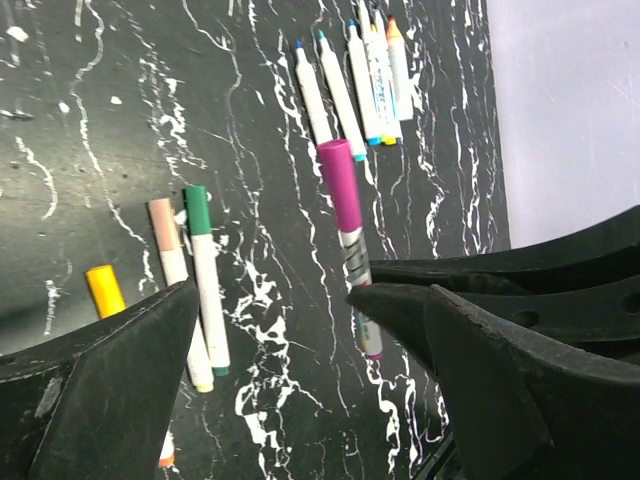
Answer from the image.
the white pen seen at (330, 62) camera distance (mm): 324
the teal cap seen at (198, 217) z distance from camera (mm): 241
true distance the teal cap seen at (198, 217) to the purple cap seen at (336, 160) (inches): 5
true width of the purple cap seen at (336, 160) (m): 0.01
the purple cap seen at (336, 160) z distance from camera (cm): 15
